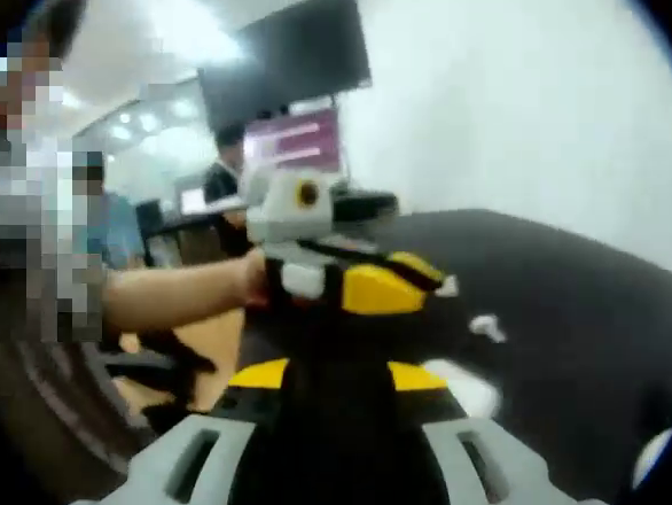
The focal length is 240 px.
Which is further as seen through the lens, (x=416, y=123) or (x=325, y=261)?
(x=416, y=123)

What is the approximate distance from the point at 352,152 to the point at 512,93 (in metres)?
1.736

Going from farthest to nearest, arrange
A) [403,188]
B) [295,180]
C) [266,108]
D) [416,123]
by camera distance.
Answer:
[403,188] > [416,123] > [266,108] > [295,180]

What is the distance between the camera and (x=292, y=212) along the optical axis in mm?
211

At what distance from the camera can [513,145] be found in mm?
524

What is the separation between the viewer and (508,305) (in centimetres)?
20.0

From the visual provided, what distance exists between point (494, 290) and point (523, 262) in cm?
11.7

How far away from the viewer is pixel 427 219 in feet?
2.041

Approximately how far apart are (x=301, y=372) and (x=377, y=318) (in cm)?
9.3

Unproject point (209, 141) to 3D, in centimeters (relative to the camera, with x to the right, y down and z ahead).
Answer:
(-147.3, -128.2, 233.3)

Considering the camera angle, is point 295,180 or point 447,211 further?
point 447,211

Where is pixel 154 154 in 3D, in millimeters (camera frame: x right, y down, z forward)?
(-2227, -1198, 2177)

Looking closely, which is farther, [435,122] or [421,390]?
[435,122]

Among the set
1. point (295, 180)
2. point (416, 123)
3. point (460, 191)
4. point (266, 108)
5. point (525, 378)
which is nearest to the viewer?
point (525, 378)

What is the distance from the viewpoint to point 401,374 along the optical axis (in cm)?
8.8

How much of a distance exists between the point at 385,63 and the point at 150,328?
5.058 feet

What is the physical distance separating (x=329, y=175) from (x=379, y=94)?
0.993 meters

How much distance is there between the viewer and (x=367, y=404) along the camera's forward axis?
0.132 m

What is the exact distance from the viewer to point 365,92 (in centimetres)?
145.6

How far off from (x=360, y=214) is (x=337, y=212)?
0.440ft

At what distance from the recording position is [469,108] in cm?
64.6

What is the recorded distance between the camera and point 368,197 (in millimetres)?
1349

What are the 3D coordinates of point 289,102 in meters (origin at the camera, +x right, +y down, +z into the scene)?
(-0.144, -0.460, 0.636)
